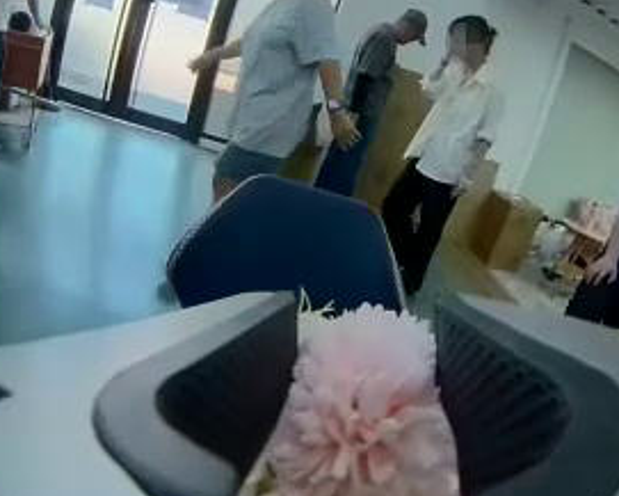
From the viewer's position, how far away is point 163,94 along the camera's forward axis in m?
3.026

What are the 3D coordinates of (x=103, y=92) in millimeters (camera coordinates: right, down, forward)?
(-2053, -1351, 2934)

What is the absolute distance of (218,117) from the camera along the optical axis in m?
3.165

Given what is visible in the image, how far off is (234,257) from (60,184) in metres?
2.019

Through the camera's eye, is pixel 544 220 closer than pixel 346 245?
No

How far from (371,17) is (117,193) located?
2453 millimetres

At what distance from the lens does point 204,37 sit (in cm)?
275.2

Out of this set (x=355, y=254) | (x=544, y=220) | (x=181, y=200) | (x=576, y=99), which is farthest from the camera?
(x=544, y=220)

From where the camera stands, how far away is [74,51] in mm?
2696

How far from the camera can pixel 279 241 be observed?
71.3 cm

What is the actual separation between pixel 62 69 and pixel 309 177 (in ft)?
8.743

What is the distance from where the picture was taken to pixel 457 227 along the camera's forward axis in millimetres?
3326

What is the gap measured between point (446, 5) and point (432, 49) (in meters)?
0.432

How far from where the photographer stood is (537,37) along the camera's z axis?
247.0 cm

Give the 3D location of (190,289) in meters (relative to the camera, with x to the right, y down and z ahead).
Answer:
(-0.232, 0.086, 0.700)

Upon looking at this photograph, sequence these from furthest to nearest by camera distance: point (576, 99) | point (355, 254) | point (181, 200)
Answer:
point (576, 99) > point (181, 200) > point (355, 254)

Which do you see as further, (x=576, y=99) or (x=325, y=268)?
(x=576, y=99)

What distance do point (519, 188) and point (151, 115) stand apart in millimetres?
3923

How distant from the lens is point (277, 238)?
0.713 meters

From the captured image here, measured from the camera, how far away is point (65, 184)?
6.746ft

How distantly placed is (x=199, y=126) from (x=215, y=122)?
0.532ft

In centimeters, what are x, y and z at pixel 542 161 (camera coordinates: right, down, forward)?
(255.7, -82.0, 319.1)
